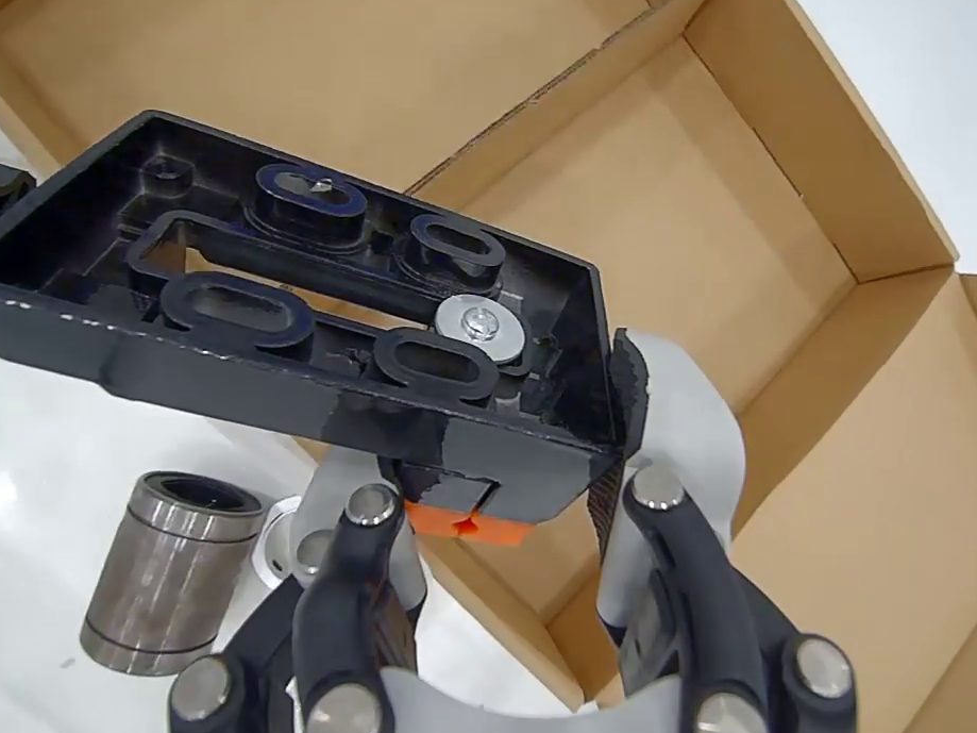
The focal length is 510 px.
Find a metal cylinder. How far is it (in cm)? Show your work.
Location: (183, 537)
Opposite edges: (110, 552), (229, 600)
Apparent span = sqrt((229 - 110)**2 + (600 - 552)**2) = 128 px
True span ~ 4.9 cm
Distance = focal length * true span / apparent span = 510 * 4.9 / 128 = 19.5 cm
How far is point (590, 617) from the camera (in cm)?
26.6
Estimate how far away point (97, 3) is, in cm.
22.6
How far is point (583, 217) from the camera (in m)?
0.287
